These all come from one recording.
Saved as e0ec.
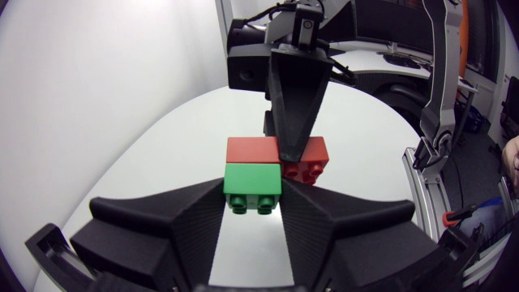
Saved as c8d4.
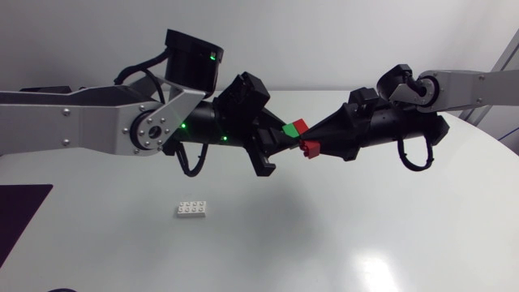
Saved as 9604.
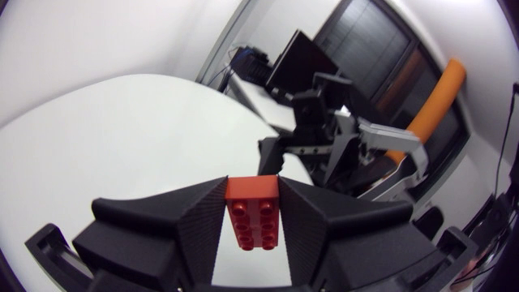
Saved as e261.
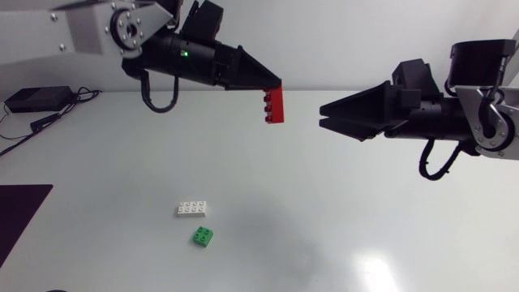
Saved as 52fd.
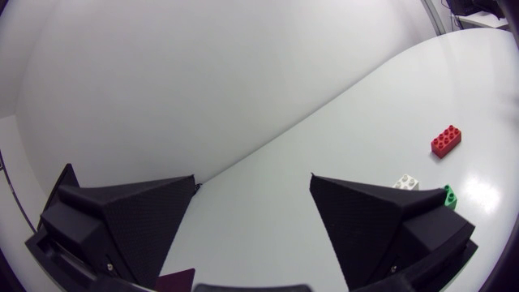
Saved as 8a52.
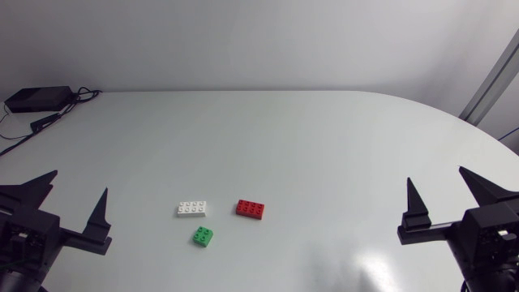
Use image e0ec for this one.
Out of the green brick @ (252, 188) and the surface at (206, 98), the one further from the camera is the surface at (206, 98).
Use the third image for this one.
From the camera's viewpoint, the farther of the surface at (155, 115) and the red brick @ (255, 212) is the surface at (155, 115).
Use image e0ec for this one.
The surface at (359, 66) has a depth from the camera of 941 mm.
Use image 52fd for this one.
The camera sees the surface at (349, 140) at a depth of 418 mm.
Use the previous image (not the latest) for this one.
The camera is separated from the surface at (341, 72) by 744 mm.
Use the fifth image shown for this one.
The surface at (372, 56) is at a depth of 723 mm.
